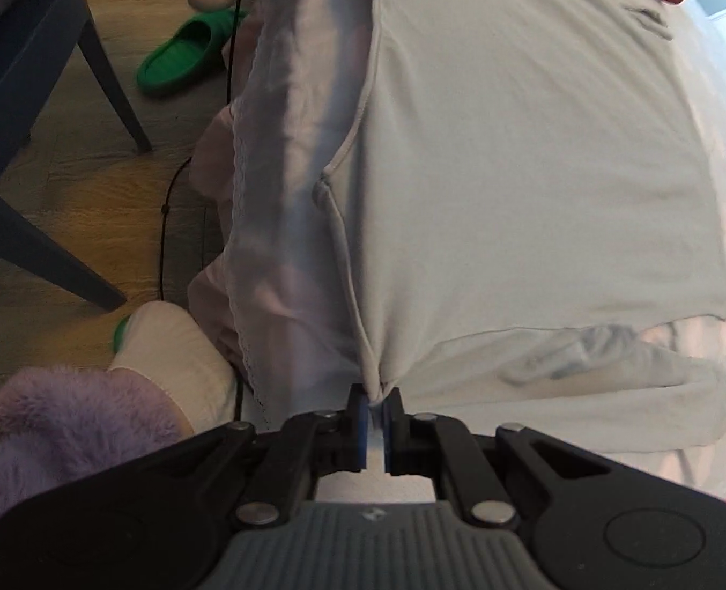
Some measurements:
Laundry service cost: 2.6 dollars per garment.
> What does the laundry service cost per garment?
The laundry service costs 2.6 dollars per garment.
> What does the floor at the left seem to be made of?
Wood or wood-look planks
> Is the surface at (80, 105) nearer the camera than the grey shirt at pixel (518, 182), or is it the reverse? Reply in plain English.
The grey shirt at pixel (518, 182) is nearer the lens.
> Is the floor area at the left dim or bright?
Dim
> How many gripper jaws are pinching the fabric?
Two jaws
